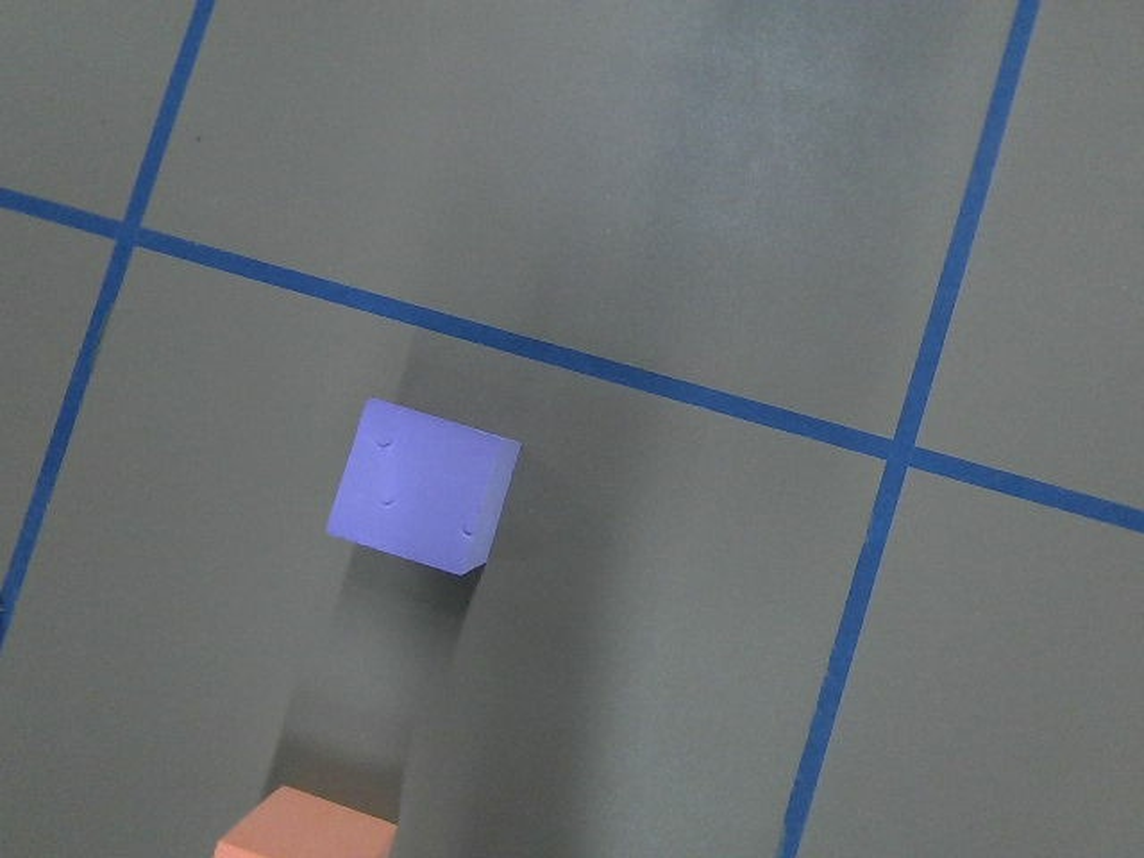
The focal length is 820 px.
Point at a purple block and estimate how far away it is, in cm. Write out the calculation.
Position in the image: (422, 485)
Opposite edges: (402, 557), (444, 420)
Size in pixels = sqrt((444 - 402)**2 + (557 - 420)**2) = 143 px
Real size ~ 6.0 cm
Distance = focal length * real size / size in pixels = 820 * 6.0 / 143 = 34.4 cm
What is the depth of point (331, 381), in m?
0.415
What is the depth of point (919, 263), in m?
0.397
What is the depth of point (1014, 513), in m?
0.387
